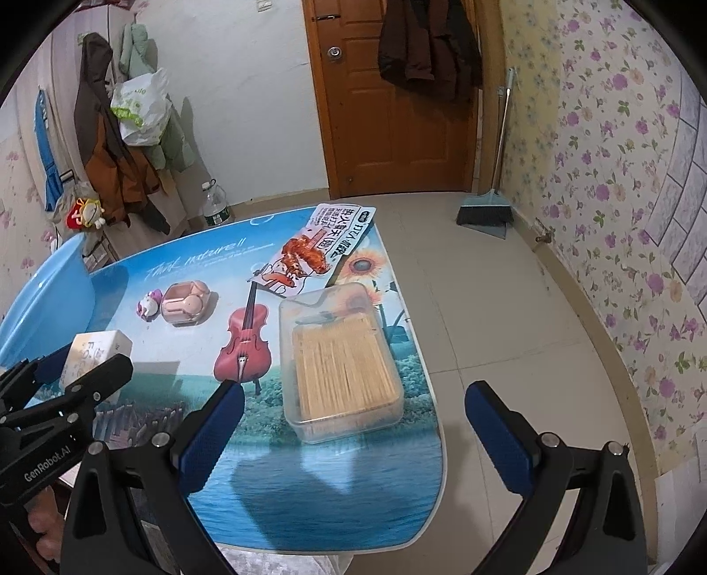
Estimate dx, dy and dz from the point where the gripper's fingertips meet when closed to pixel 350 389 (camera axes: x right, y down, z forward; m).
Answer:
(-0.003, 0.012, 0.018)

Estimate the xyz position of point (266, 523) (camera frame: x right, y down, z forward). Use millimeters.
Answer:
(-46, 114, 100)

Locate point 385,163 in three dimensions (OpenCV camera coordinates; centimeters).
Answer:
(17.9, -78.5, 137.3)

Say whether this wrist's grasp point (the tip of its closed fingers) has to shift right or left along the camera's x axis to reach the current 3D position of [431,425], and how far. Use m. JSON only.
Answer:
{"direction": "right", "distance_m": 0.041}

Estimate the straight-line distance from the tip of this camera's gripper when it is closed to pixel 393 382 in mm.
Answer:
27

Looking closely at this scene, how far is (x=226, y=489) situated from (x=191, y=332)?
5.36 inches

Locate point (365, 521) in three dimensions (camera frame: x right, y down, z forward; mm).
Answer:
(6, 106, 101)

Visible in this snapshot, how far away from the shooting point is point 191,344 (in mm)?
191

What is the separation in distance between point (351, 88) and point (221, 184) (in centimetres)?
93.4

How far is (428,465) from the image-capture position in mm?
119

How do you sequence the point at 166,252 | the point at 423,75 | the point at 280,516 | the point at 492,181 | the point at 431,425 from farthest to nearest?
the point at 492,181 > the point at 423,75 > the point at 166,252 > the point at 431,425 > the point at 280,516

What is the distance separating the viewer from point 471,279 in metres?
0.982

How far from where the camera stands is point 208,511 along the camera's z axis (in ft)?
0.334

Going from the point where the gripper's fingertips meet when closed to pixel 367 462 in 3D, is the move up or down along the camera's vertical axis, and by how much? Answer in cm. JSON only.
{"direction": "down", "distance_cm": 4.6}

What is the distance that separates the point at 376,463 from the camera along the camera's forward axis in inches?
4.84

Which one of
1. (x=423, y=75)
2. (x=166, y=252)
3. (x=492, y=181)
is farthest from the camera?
(x=492, y=181)

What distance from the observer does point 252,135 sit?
1.198 m

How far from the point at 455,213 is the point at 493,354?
0.865 m

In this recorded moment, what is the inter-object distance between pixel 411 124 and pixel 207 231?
4.346 feet

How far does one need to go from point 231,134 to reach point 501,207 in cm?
147.2

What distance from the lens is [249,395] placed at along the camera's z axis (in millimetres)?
158

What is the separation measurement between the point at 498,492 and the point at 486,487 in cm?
3.7

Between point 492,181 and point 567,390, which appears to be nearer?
point 567,390

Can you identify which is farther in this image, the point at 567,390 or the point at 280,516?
the point at 567,390

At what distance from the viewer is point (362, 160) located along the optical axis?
135.7 cm

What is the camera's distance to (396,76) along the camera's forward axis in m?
0.963

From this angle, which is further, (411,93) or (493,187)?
(493,187)
